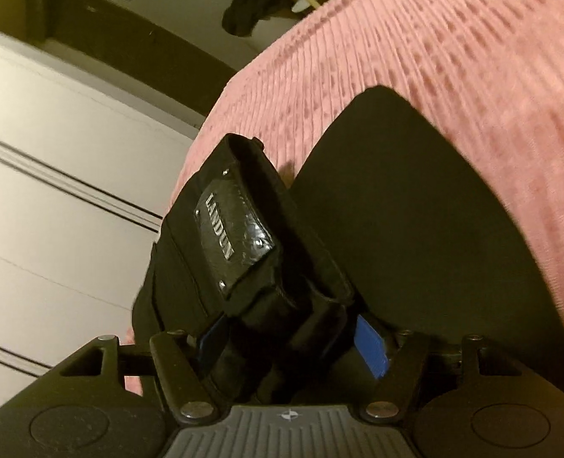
<question>Tell me if the spot at pixel (40, 318) is nearer to the camera than 200cm. Answer in JSON.</question>
<answer>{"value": true}</answer>
<question>Between the spot at pixel (175, 388) and the spot at pixel (152, 216), which is at greater depth? Answer in JSON.</question>
<answer>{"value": "spot at pixel (152, 216)"}</answer>
<question>I'm trying to figure out if the spot at pixel (143, 195) or the spot at pixel (468, 153) is closer to the camera. Which? Answer in JSON.</question>
<answer>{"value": "spot at pixel (468, 153)"}</answer>
<question>Along the viewing direction, how far away is the spot at pixel (495, 127) (centimetres)? Answer in JSON.</question>
<answer>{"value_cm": 14.5}</answer>
